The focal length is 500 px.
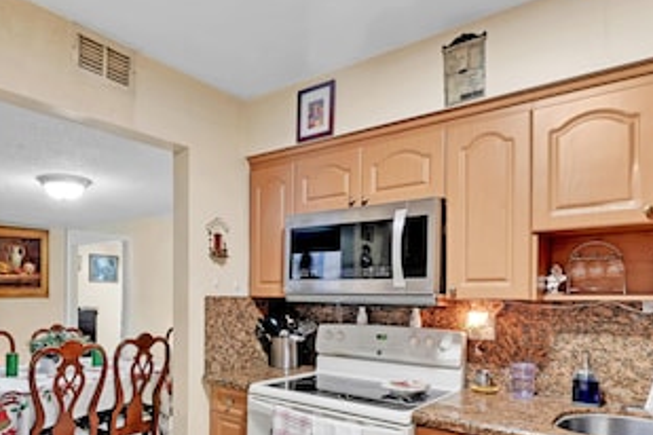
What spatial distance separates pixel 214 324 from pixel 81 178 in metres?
2.11

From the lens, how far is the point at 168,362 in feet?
10.8

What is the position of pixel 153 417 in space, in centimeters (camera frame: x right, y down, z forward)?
(-125, 143, 325)

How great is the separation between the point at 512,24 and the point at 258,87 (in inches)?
45.3

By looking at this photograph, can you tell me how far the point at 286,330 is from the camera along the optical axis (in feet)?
8.60

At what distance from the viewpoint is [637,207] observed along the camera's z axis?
5.94 ft

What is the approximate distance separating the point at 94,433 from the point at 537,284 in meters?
2.55

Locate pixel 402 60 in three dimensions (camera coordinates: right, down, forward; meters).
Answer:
(0.29, -0.64, 2.31)

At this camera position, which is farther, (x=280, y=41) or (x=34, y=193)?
(x=34, y=193)

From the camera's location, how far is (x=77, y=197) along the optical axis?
4.13 m

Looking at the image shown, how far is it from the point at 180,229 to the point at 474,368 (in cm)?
149

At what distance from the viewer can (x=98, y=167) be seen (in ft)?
11.7

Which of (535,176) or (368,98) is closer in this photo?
(535,176)

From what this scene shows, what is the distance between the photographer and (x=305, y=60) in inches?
93.1

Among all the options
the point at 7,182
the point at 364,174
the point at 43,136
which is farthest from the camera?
the point at 7,182

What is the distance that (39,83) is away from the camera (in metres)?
1.76

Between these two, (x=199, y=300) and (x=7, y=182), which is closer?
(x=199, y=300)

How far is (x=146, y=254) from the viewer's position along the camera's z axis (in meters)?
5.99

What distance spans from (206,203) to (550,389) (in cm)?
171

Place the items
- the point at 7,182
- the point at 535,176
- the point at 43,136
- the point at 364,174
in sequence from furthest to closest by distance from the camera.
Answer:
the point at 7,182 → the point at 43,136 → the point at 364,174 → the point at 535,176

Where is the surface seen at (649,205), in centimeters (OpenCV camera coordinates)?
(100, -1, 179)

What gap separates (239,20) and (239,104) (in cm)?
76

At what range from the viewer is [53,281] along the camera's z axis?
5.81m
